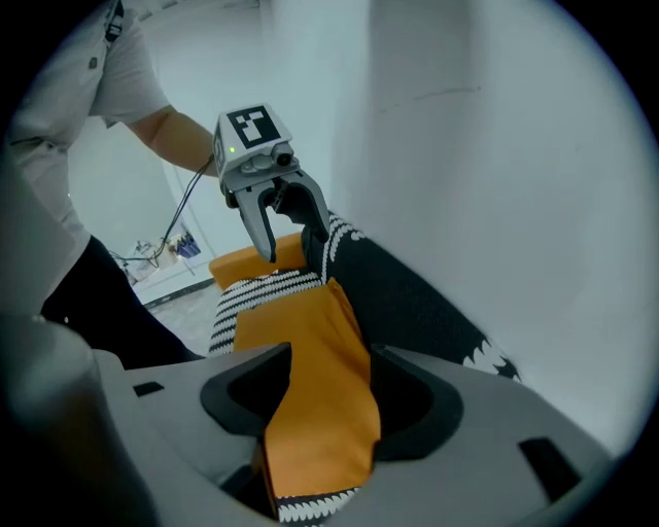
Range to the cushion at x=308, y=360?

~30 centimeters

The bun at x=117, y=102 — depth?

can't see any bun

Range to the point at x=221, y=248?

~133 centimeters

